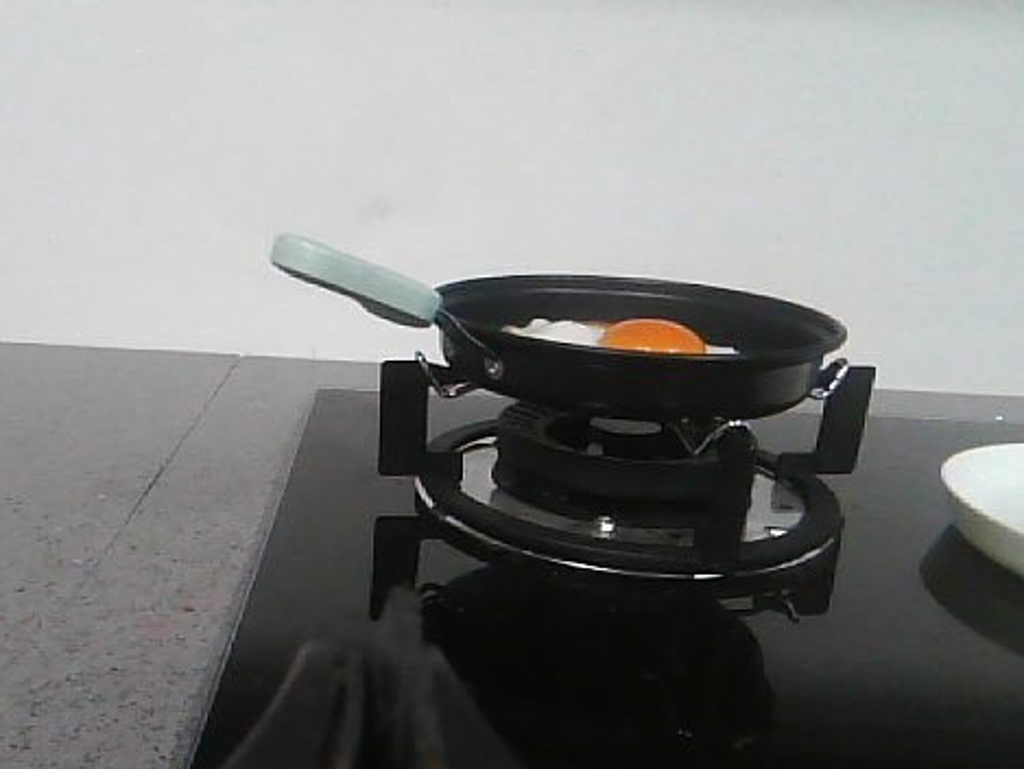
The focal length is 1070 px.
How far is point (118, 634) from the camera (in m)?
0.350
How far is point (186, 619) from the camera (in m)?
0.362
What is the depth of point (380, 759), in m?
0.110
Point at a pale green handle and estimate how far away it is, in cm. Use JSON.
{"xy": [352, 276], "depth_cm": 35.5}
